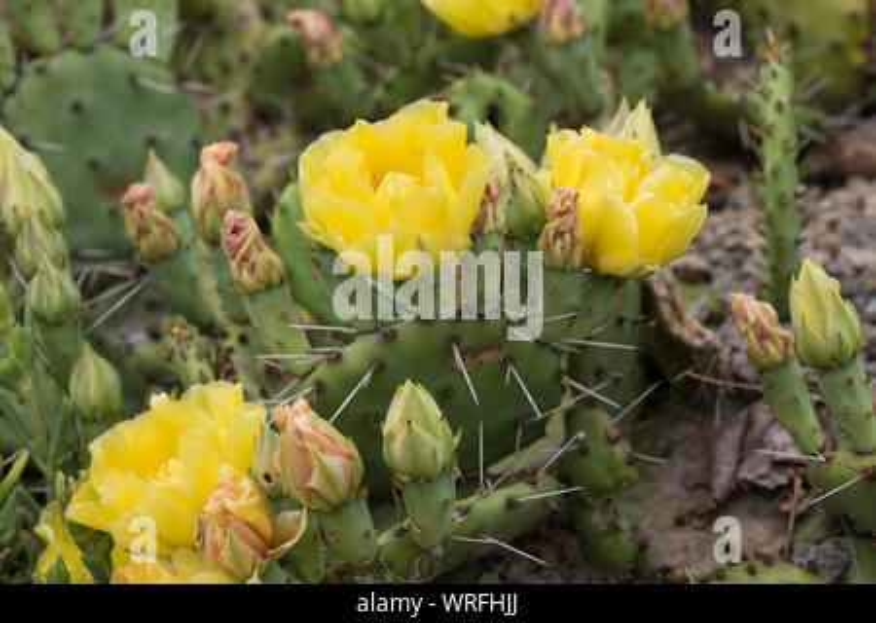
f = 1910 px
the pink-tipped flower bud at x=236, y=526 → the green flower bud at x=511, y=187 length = 6 inches.
